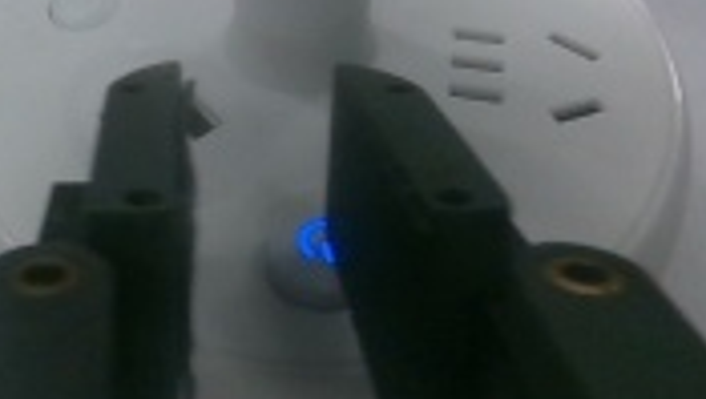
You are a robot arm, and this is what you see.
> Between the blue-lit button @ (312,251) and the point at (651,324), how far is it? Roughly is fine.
~2 inches
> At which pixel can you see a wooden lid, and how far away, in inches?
Not in frame
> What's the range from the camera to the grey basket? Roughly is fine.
Can't see any grey basket
